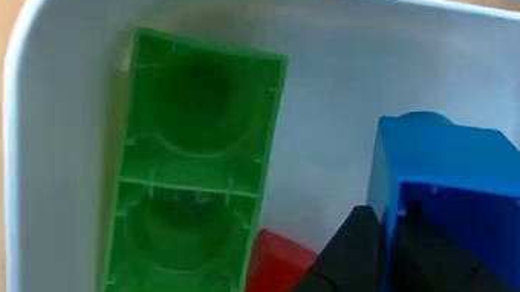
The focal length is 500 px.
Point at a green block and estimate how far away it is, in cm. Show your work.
Position in the image: (190, 188)
Edges: (115, 168), (263, 190)
Size in the image = √((263 − 115)² + (190 − 168)²) = 150 px
Physical size ≈ 3.0 cm
Distance from the camera = focal length × physical size ÷ size in the image = 500 × 3.0 ÷ 150 = 10.0 cm
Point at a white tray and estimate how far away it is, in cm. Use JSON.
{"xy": [34, 87], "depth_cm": 6.7}
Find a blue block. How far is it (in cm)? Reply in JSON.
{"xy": [465, 202], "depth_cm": 10.2}
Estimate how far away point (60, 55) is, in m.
0.08
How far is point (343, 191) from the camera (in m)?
0.16
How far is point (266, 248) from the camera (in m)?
0.14
